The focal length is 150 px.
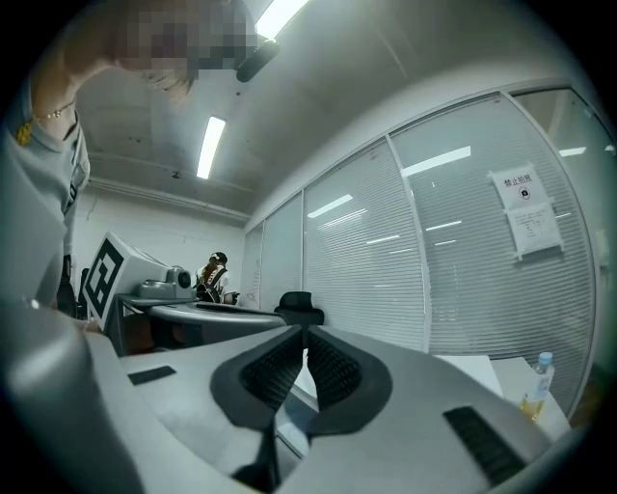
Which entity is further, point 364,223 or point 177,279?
point 364,223

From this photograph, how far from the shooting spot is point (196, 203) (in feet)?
7.745

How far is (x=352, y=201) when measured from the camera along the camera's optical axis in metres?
1.129

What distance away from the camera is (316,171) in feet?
5.029

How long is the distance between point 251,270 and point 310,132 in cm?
250.7

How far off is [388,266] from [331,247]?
51.7cm

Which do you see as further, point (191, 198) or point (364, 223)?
point (191, 198)

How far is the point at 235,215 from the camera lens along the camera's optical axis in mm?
2959

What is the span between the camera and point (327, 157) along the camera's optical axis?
1433 millimetres

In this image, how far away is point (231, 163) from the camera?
7.666 feet

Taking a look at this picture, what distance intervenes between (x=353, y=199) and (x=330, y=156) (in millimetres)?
681

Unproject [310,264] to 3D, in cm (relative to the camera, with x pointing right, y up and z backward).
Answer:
(1.9, -10.8, -139.1)

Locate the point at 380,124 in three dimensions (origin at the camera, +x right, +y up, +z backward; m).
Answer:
(0.636, 1.148, -0.967)

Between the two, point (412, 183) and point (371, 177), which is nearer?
point (412, 183)

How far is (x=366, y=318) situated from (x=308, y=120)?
2498 mm

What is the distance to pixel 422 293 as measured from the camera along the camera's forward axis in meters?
0.667

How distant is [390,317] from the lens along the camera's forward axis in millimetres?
773
